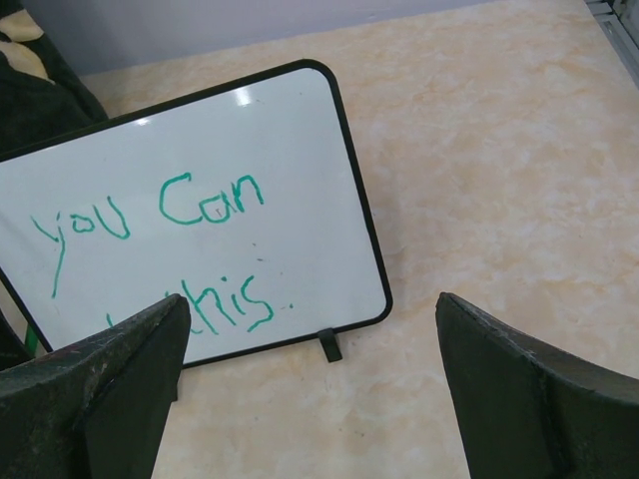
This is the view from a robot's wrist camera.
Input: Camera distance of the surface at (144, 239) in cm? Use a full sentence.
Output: In this image, the depth of the surface at (144, 239) is roughly 33 cm.
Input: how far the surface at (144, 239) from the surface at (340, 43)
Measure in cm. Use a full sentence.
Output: The segment joining the surface at (144, 239) and the surface at (340, 43) has a length of 44 cm.
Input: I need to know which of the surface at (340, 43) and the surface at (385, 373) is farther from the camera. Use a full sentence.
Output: Of the surface at (340, 43) and the surface at (385, 373), the one with the larger depth is the surface at (340, 43).
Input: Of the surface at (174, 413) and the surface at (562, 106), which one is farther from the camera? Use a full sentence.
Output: Between the surface at (174, 413) and the surface at (562, 106), the one that lies farther from the camera is the surface at (562, 106).
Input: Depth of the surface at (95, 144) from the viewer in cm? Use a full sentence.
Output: The surface at (95, 144) has a depth from the camera of 30 cm.
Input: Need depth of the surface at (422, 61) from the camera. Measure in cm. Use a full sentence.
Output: From where the picture was taken, the surface at (422, 61) is about 57 cm away.
